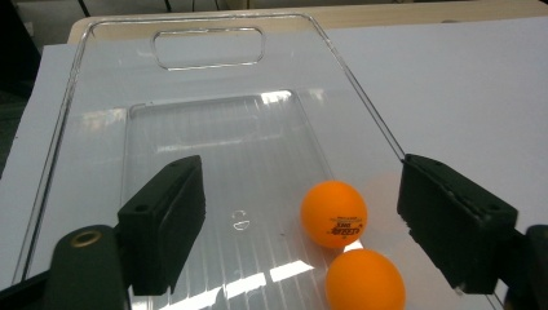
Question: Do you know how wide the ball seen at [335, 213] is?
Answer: 38 mm

